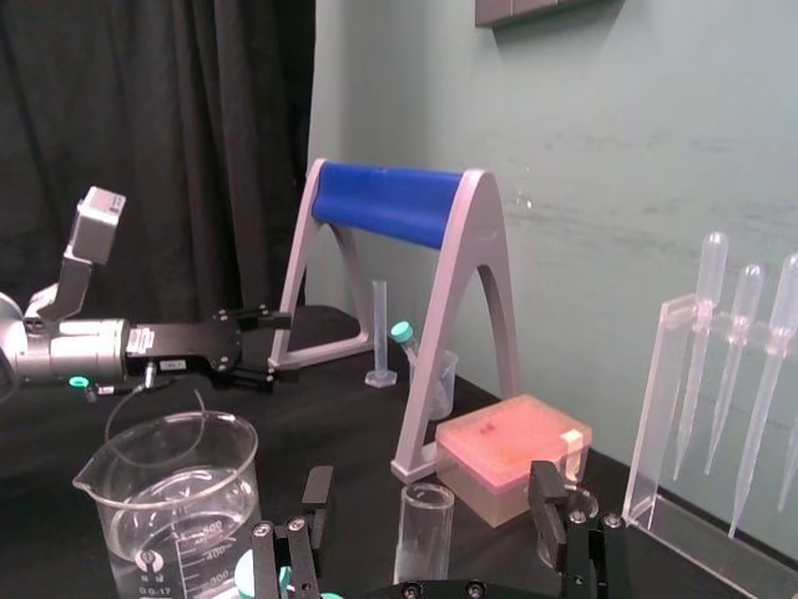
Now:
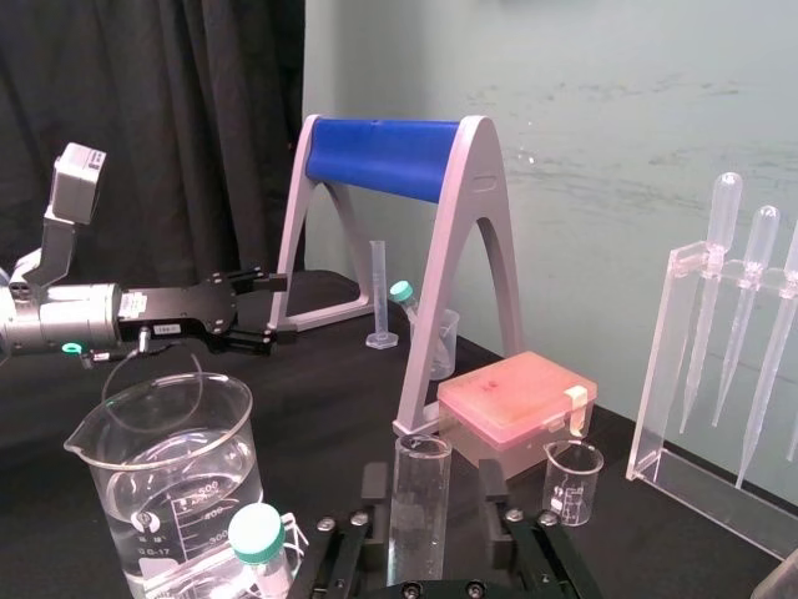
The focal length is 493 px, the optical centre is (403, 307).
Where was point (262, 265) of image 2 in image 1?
[266, 301]
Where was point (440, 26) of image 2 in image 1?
[444, 76]
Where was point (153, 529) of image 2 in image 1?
[157, 569]
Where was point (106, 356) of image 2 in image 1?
[111, 389]
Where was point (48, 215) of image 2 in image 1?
[67, 254]
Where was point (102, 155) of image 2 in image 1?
[122, 199]
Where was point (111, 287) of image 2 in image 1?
[121, 323]
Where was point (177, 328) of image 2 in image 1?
[183, 364]
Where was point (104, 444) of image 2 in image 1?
[110, 481]
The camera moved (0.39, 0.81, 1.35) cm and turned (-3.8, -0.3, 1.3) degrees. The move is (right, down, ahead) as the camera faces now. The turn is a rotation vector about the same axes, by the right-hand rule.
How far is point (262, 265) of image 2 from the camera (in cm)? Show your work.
Same point in image 1: (266, 301)
Lens distortion: small
Without the rotation = (266, 301) rotated by (3.8, 0.3, -1.3) degrees = (268, 271)
Parallax in x = 268 - 262 = 6 px, too small to triangulate
Depth ≈ 98.8 cm
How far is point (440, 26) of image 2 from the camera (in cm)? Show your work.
Same point in image 1: (444, 76)
Lens distortion: small
Without the rotation = (444, 76) rotated by (3.8, 0.3, -1.3) degrees = (442, 34)
Parallax in y = 34 - 26 = 8 px, too small to triangulate
Depth ≈ 90.8 cm
